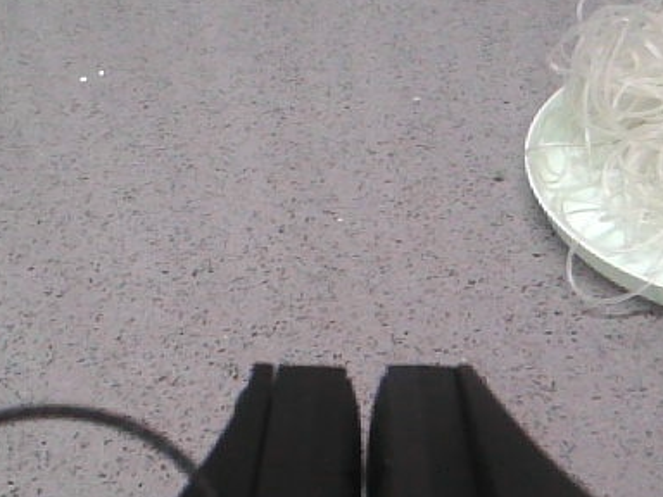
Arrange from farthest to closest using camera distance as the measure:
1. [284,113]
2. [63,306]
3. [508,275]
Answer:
1. [284,113]
2. [63,306]
3. [508,275]

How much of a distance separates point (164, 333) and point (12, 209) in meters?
0.13

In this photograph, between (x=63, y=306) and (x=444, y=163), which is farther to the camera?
(x=444, y=163)

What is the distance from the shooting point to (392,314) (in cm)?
34.6

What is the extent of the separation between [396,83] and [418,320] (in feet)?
0.60

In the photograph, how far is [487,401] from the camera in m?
0.10

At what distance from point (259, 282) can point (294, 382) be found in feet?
0.86

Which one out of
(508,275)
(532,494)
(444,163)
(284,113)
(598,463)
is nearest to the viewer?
(532,494)

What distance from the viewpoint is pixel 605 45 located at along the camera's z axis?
1.169 feet

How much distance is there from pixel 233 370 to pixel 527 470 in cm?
25.8

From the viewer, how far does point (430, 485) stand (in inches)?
3.58

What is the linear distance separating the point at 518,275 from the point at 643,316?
0.05 meters

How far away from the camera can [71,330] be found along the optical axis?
1.198 feet

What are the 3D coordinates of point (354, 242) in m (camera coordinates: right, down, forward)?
(0.011, -0.003, 0.382)

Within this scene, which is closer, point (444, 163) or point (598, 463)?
point (598, 463)

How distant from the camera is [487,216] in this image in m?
0.38

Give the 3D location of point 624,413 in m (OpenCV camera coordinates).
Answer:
(0.103, 0.058, 0.296)

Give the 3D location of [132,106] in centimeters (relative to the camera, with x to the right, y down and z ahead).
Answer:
(-11.5, -8.3, 49.5)

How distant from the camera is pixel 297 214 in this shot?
40.2 centimetres

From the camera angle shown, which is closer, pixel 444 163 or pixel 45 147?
pixel 444 163

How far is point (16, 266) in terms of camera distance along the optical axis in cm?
40.2

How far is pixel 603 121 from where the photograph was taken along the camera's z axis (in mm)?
354

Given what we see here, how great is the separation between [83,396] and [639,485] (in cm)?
20.7
